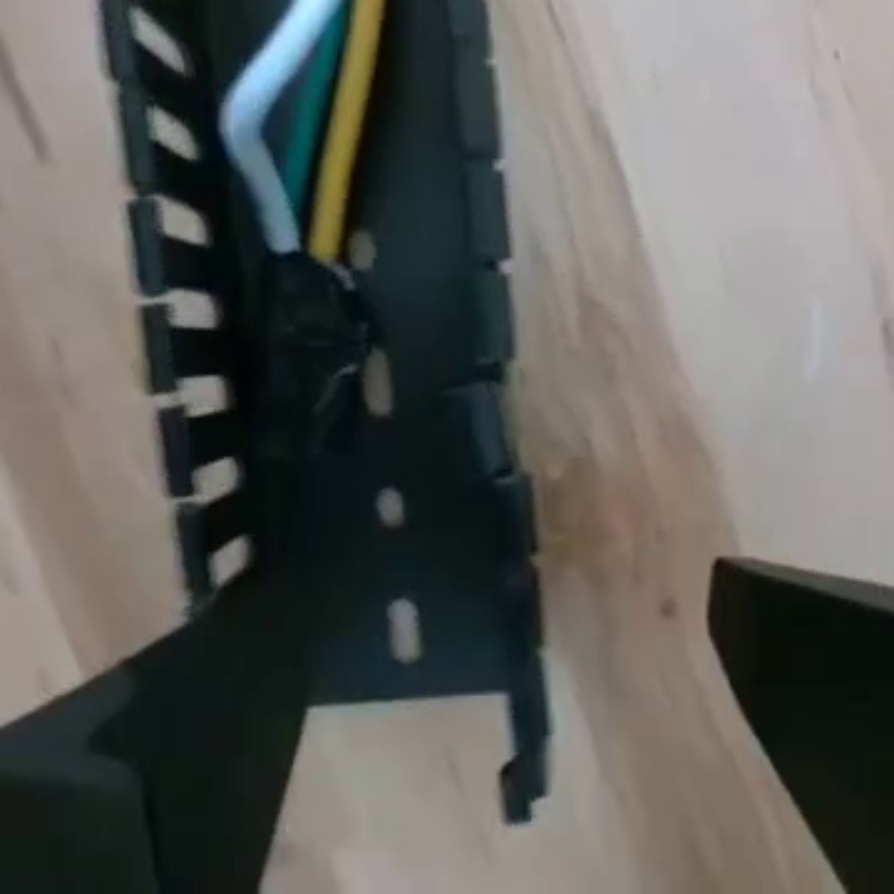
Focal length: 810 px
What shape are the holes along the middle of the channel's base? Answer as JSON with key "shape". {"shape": "oval"}
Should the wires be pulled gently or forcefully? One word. Gently
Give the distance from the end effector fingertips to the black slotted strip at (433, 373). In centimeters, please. approx. 5.4 cm
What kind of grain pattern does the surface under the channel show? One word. Wood
